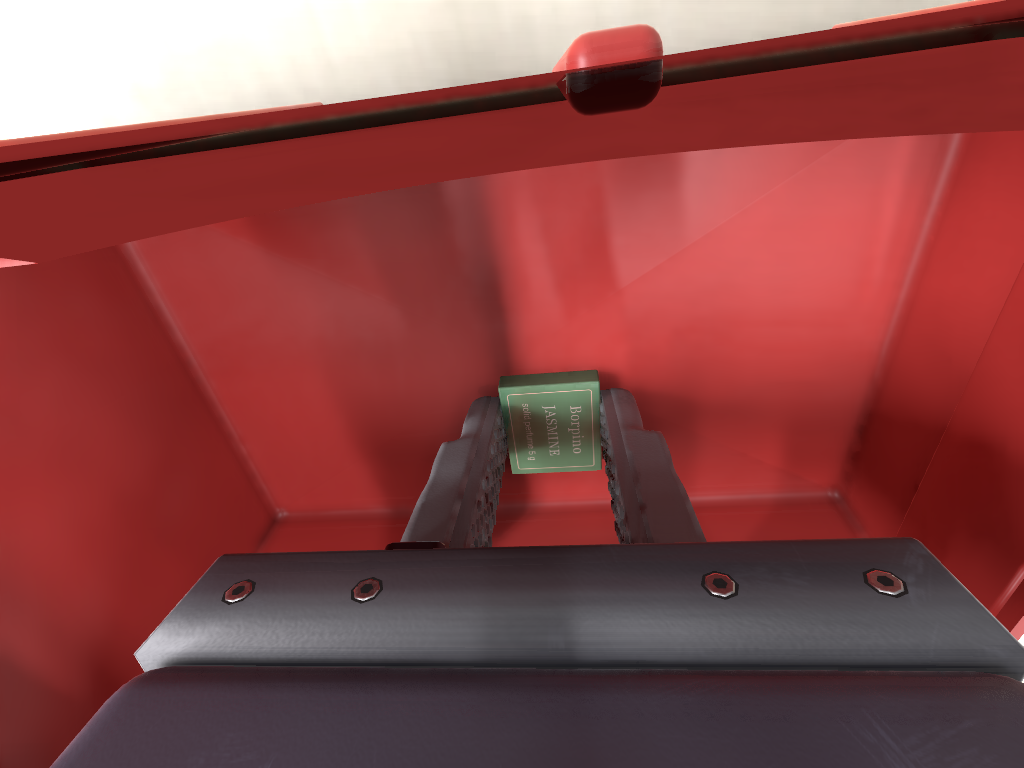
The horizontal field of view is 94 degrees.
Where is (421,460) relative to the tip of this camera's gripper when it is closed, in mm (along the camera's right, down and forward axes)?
(-48, 17, 17)

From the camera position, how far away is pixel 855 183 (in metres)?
0.12

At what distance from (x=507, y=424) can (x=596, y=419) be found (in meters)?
0.03

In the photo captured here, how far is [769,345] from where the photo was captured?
0.475 feet

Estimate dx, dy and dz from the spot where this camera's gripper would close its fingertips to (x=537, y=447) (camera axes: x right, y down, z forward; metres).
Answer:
(-0.005, 0.010, 0.000)

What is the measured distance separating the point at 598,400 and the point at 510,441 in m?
0.03

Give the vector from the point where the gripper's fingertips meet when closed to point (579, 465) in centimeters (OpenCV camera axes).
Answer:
(1.0, 1.7, 0.4)

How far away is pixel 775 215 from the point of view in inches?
4.90

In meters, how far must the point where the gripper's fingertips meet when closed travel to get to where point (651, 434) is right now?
0.04

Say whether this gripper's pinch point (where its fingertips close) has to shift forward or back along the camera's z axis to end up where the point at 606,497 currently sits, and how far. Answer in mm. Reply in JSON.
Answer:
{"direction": "forward", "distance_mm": 22}

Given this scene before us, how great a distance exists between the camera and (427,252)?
0.446ft

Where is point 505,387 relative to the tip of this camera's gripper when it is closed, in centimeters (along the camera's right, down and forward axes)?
(-1.6, -1.1, -1.3)

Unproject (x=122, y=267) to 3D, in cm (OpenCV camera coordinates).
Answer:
(-11.5, -3.4, 14.0)

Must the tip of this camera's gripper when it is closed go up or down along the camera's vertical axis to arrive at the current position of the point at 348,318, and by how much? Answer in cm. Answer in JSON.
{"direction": "up", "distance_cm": 3.2}

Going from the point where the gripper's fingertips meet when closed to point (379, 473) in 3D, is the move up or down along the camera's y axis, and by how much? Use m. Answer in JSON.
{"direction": "down", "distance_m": 0.023}

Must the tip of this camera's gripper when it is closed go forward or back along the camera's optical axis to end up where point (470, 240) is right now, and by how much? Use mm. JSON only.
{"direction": "back", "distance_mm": 30}

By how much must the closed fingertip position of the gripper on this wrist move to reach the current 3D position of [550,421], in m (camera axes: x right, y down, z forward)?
(-0.001, 0.001, -0.007)

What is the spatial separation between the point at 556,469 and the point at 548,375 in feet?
0.12

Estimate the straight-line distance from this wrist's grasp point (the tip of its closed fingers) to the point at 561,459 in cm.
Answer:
1.5

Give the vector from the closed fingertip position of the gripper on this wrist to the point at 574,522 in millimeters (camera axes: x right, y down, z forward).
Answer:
(10, 41, 18)
